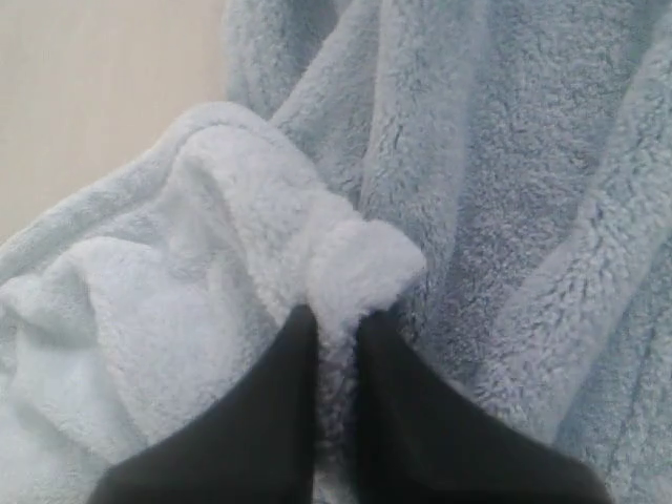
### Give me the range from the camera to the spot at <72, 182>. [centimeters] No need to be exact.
Close to 27cm.

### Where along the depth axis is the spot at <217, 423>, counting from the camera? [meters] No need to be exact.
0.07m, roughly.

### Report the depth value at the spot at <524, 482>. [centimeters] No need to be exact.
Roughly 5cm.

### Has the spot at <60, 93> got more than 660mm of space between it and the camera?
No.

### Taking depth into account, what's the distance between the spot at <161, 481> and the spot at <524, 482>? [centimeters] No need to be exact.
Around 4cm.

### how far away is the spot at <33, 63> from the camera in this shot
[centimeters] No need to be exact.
About 29cm.

